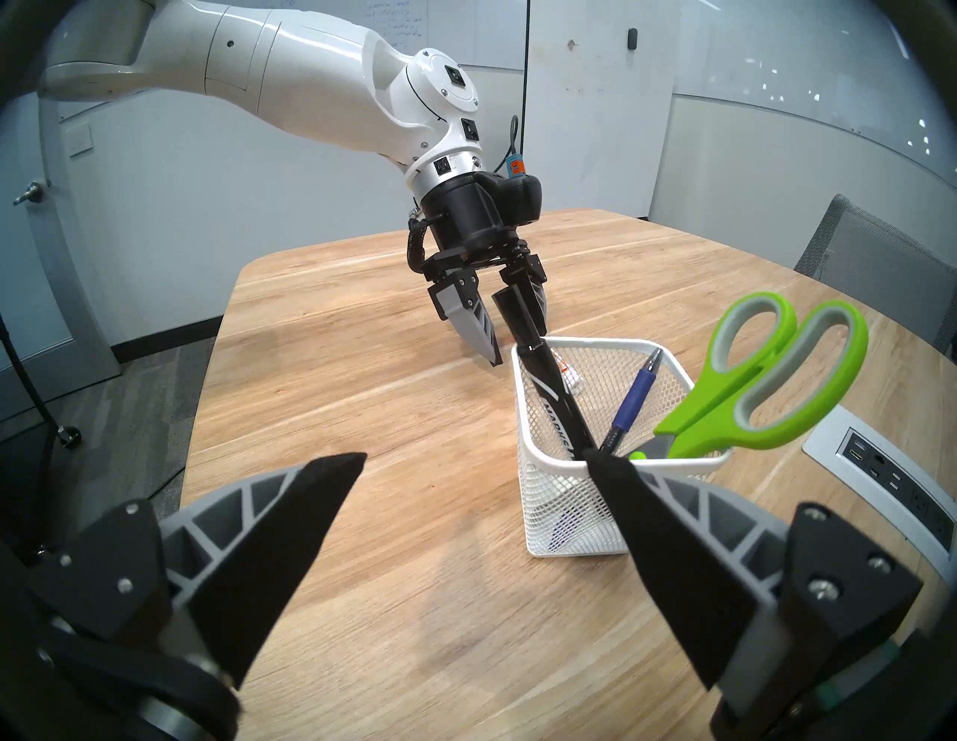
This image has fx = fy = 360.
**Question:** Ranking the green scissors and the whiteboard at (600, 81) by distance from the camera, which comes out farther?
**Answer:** the whiteboard

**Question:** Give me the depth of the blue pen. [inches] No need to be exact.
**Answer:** about 8 in

